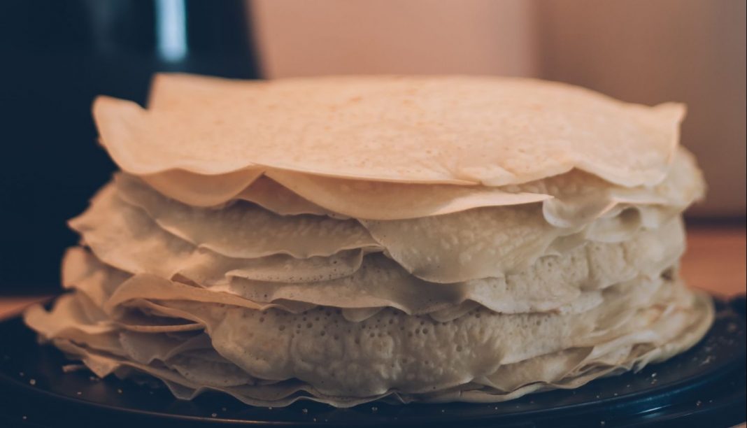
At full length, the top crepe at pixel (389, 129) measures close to 8.5 in.
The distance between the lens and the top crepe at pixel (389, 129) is 17.6 in.
